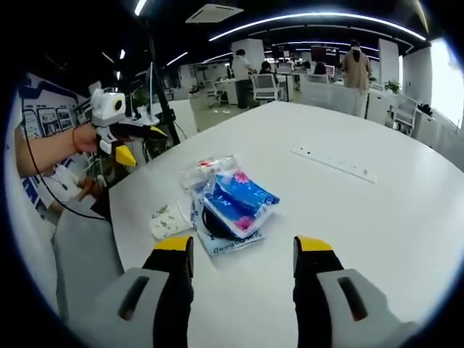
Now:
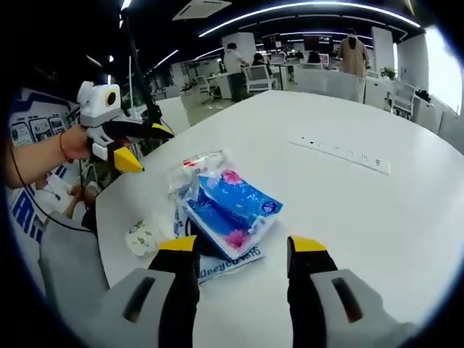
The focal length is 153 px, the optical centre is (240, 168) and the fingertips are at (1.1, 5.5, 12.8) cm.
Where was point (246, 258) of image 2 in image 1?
[251, 238]
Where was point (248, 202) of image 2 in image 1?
[254, 197]
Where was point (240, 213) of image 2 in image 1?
[248, 202]
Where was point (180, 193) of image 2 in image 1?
[196, 188]
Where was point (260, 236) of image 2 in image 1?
[262, 221]
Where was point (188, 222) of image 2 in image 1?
[204, 211]
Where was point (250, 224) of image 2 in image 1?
[255, 210]
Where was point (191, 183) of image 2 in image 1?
[206, 180]
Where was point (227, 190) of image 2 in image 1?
[236, 186]
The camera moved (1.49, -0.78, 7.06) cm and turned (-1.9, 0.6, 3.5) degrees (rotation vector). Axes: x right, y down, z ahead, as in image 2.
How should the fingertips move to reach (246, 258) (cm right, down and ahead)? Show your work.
Same point in image 1: (251, 238)
Lens distortion: too large to triangulate
Depth ~ 17.7 cm
Right of the camera ~ 0.9 cm
Down from the camera ~ 11.8 cm
Offset = (right, down, depth) - fingertips = (0.9, 11.8, 17.7) - (1.1, 5.5, 12.8) = (-0.2, 6.3, 4.9) cm
Between the fingers? no
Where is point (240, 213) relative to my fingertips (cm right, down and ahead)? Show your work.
Same point in image 1: (248, 202)
Lens distortion: small
Without the rotation = (248, 202) rotated by (1.9, -0.6, -3.5) degrees = (248, 196)
Shift in y = 196 - 213 = -17 px
Pixels from centre = 196 - 168 = 28 px
Depth = (focal length * move down - pixels from centre * move ahead) / shift = (153 * (-0.78) - 28 * 7.06) / (-17) = (-119.34 - 197.68) / (-17) = -317.02 / (-17) = 18.6 cm
Right of the camera = (x - centre x) * depth / focal length = (240 - 240) * 18.6 / 153 = 0.0 cm
Down from the camera = (y - centre y) * depth / focal length = (213 - 168) * 18.6 / 153 = 5.5 cm
Offset = (right, down, depth) - fingertips = (0.0, 5.5, 18.6) - (1.1, 5.5, 12.8) = (-1.1, 0.0, 5.8) cm
Between the fingers? no
